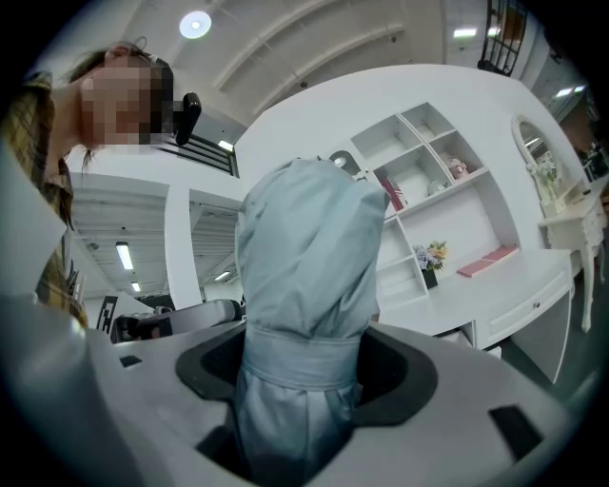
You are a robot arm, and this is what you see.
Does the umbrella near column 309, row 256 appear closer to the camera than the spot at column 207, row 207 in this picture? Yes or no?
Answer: yes
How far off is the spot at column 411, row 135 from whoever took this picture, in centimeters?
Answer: Estimated at 68.0 centimeters.
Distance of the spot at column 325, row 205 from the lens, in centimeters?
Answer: Its depth is about 7.7 centimeters.
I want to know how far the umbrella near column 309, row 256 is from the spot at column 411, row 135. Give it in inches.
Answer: Somewhere around 47.0 inches.
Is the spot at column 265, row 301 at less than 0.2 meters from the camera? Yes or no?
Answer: yes
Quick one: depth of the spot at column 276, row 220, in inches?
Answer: Around 3.1 inches.
